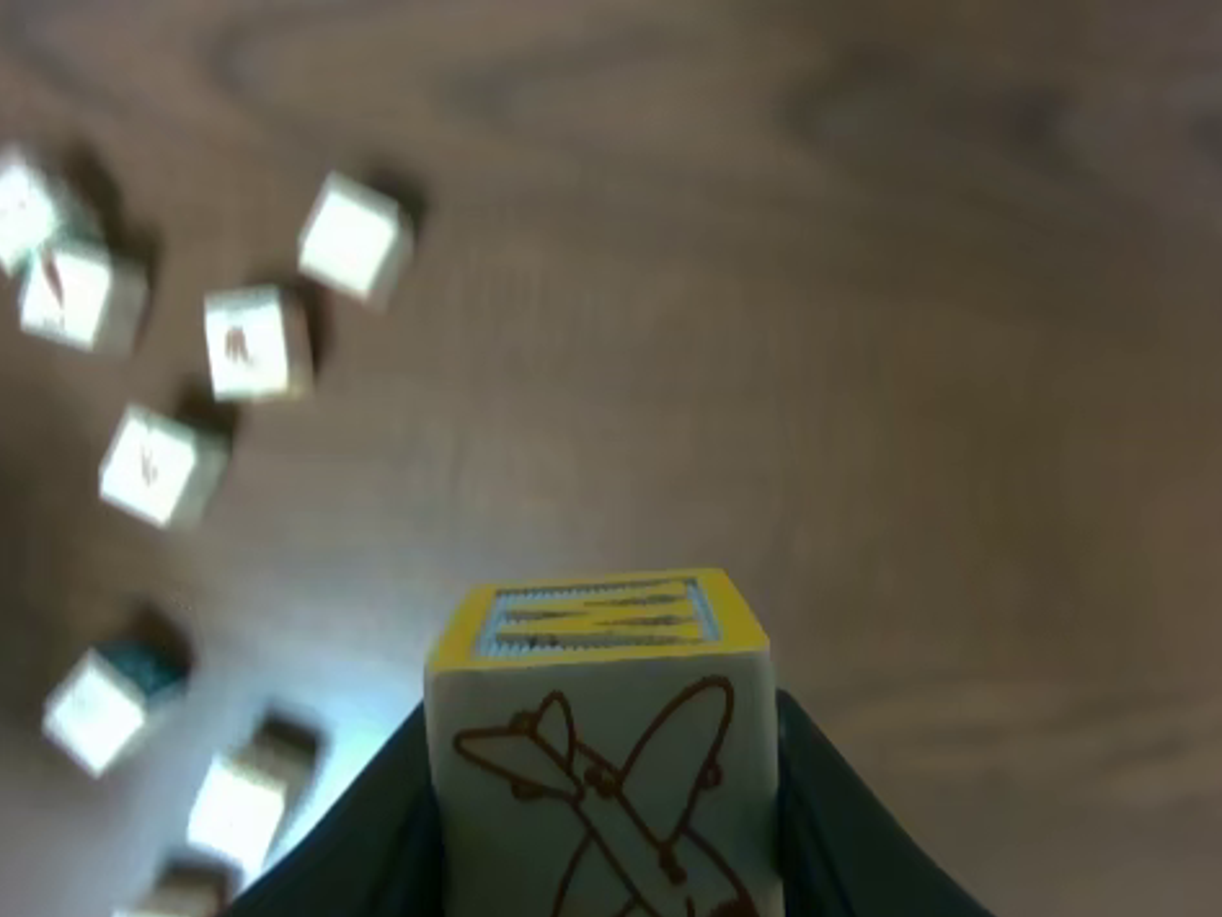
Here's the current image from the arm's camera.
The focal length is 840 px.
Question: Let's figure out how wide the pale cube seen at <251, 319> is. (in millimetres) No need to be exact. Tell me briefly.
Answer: Roughly 35 millimeters.

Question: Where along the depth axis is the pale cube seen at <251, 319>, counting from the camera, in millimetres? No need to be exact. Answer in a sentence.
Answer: I'd estimate 313 millimeters.

